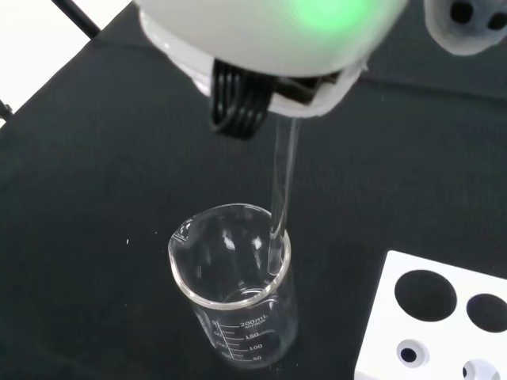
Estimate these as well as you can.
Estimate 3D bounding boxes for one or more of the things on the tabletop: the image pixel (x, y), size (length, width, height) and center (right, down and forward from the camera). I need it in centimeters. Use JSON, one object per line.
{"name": "clear glass beaker", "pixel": [219, 256], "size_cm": [6.7, 6.6, 9.6], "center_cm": [-0.8, 6.6, 30.7]}

